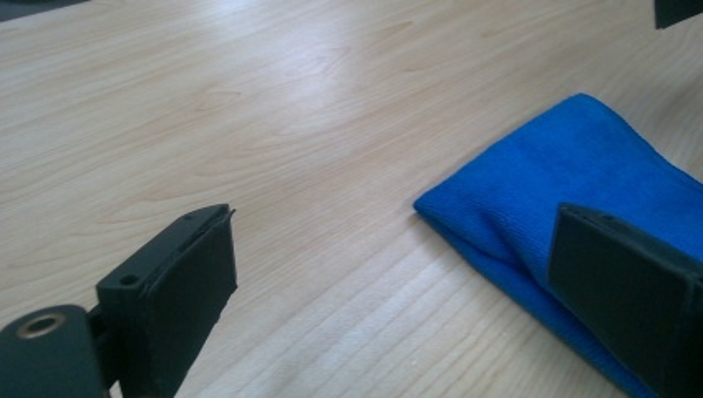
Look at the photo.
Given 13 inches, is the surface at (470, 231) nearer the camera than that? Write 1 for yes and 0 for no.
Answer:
1
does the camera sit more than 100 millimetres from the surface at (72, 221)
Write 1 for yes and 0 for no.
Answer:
1
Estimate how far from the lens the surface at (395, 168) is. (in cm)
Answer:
Roughly 21.8 centimetres from the viewpoint.
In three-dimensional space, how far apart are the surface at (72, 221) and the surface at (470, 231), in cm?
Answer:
Roughly 20.3 centimetres.
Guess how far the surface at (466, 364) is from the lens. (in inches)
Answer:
It's 6.1 inches away.
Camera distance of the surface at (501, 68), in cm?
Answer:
28.5 centimetres.
